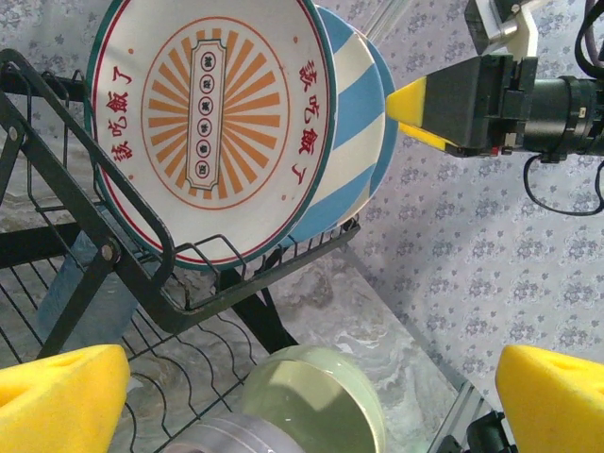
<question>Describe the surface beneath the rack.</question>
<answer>The rack stands on a grey, marble-patterned surface.</answer>
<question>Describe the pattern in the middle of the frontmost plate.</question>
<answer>It has orange rays spreading out from a central label with a column of Chinese characters.</answer>
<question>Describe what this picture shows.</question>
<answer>Plates stand upright in a dark metal rack with a pale green bowl or cup below, while a robot arm with yellow fingertips reaches in from the right and more yellow gripper fingers show at the bottom corners.</answer>
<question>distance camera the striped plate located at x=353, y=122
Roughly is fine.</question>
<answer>11 inches</answer>
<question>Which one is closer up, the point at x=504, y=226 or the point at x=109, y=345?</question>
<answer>the point at x=109, y=345</answer>
